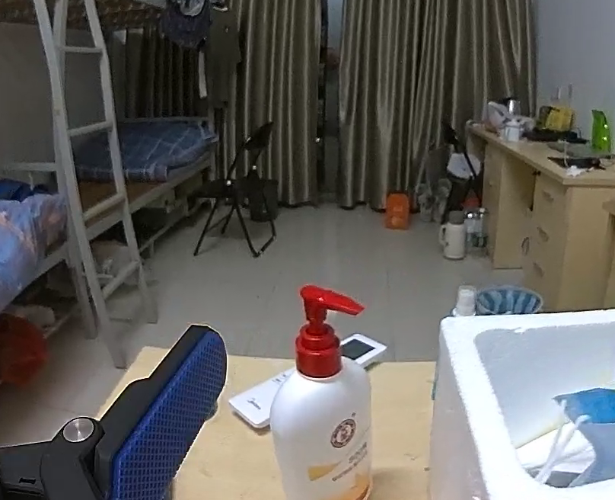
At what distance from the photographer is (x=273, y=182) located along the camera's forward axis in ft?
11.215

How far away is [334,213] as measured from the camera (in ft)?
11.811

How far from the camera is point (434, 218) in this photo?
3.239 m

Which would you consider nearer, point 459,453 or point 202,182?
point 459,453

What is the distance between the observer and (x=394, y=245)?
9.508 feet

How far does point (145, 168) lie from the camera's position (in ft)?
8.962

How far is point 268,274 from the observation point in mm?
2549

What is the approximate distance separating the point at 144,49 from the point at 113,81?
0.376 metres

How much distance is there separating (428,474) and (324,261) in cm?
235.8

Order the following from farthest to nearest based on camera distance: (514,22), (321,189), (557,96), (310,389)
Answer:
(321,189), (514,22), (557,96), (310,389)

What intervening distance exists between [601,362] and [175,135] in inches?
128.87

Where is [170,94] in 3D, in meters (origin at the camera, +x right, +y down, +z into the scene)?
(-1.179, -1.220, 3.606)

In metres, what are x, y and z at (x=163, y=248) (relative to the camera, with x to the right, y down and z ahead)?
(-0.930, 0.007, 2.912)

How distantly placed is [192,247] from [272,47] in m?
1.636

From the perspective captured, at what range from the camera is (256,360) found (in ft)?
1.766

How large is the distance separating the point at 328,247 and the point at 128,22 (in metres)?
2.080

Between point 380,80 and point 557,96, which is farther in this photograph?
point 380,80

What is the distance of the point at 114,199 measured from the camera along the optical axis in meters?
1.794

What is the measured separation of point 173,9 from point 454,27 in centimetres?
208.1

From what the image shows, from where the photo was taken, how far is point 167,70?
3549 millimetres

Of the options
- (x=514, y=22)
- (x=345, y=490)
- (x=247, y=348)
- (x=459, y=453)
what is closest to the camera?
(x=459, y=453)

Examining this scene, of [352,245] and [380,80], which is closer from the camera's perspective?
[352,245]

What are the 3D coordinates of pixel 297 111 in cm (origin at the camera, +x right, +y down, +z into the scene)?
(-10.1, -105.3, 351.6)
